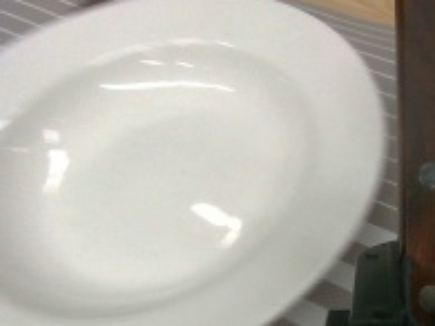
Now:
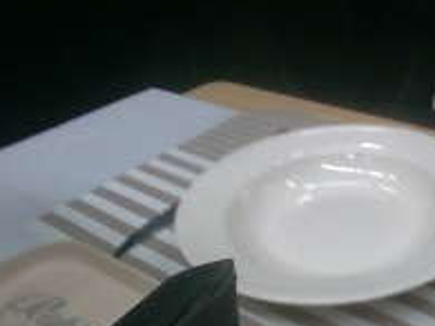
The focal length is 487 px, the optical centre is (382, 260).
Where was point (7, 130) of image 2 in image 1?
out of view
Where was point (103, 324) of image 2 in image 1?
out of view
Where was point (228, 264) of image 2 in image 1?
on the gripper
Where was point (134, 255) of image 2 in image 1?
out of view
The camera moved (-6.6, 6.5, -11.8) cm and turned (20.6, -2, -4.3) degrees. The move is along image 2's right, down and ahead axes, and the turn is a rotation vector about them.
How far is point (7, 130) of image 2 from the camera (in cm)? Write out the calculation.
Same point in image 1: out of view, so can't triangulate
Depth by eye ≈ 65.2 cm
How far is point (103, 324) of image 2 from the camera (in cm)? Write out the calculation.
Same point in image 1: out of view, so can't triangulate
Depth by eye ≈ 28.8 cm
